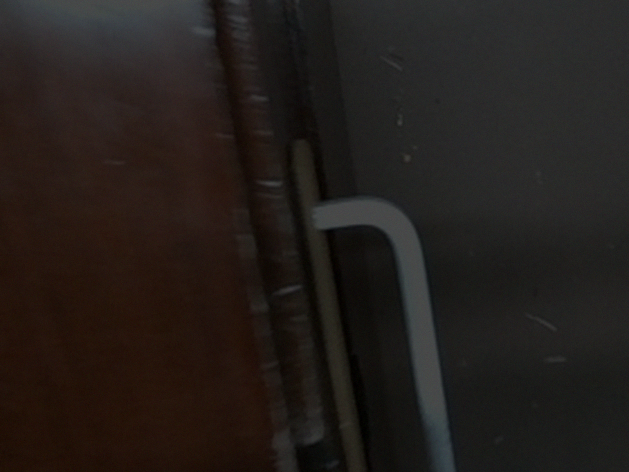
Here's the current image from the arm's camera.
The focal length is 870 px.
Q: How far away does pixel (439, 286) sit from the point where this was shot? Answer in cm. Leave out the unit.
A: 42.5
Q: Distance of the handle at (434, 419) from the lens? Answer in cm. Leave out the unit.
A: 27.6
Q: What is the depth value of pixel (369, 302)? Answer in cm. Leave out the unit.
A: 42.8
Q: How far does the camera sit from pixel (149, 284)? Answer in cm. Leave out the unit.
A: 22.2
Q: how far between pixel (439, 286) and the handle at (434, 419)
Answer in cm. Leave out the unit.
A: 15.4
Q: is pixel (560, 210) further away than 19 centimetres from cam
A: yep
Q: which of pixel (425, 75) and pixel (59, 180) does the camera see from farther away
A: pixel (425, 75)
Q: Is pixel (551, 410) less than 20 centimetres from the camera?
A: nope
